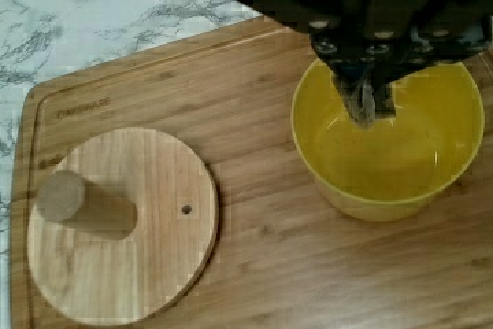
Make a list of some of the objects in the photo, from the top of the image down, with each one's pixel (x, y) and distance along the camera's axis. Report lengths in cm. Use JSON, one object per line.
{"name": "yellow plastic bowl", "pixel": [390, 170], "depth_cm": 30.3}
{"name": "round wooden lid", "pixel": [126, 222], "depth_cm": 28.9}

